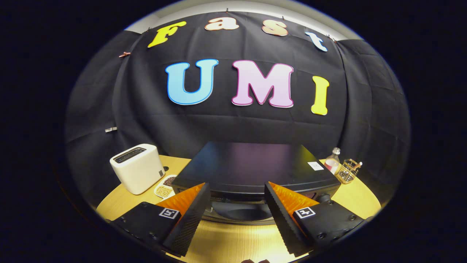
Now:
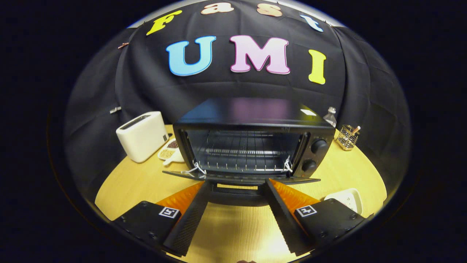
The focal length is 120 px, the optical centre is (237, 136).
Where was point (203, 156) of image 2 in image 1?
hidden
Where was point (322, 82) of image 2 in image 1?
[324, 112]
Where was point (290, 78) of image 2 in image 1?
[293, 111]
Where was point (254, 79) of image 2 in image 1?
[256, 114]
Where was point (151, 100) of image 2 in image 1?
[148, 127]
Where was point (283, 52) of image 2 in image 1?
[287, 82]
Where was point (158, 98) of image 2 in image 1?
[155, 126]
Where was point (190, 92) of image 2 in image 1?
[188, 123]
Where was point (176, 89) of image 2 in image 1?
[174, 119]
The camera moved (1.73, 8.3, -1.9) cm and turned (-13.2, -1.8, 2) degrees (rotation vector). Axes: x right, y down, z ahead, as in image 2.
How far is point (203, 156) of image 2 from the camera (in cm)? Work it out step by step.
Same point in image 1: hidden, so can't triangulate
Depth ≈ 31.6 cm
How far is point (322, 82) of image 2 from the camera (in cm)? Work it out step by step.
Same point in image 1: (324, 112)
Lens distortion: too large to triangulate
Depth ≈ 59.4 cm
